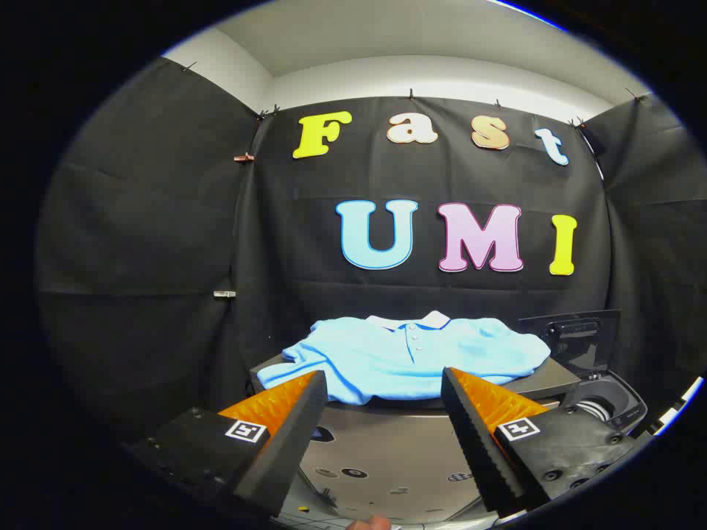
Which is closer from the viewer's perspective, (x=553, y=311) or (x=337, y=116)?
(x=553, y=311)

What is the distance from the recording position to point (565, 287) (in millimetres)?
743

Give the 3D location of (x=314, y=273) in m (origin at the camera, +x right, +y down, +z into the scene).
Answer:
(-0.164, 0.039, 0.994)

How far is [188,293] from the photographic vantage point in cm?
81.0

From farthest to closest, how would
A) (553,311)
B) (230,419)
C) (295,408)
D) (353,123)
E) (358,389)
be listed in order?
(353,123)
(553,311)
(358,389)
(295,408)
(230,419)

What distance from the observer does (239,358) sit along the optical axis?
1013mm

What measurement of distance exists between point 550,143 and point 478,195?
67.4cm

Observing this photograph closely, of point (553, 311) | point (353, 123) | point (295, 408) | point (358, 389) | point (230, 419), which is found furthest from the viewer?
point (353, 123)

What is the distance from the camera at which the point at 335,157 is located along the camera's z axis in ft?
3.283

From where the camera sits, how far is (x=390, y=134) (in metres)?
0.969

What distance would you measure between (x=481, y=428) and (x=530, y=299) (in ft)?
3.254

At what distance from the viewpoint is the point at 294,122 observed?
41.41 inches

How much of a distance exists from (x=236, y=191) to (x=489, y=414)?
4.074 feet

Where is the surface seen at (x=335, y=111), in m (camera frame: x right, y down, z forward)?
(-0.128, -0.923, 1.022)

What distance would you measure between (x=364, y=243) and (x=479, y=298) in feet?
1.724

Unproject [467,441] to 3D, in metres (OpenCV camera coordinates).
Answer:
(0.047, 0.091, 0.070)

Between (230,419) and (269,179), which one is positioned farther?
(269,179)

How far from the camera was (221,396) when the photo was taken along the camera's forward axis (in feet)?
2.839

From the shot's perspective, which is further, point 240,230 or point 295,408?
point 240,230

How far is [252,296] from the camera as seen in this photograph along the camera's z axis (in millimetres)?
1016

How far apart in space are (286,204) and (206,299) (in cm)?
59.2

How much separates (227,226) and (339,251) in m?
0.549

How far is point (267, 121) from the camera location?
1.076 m
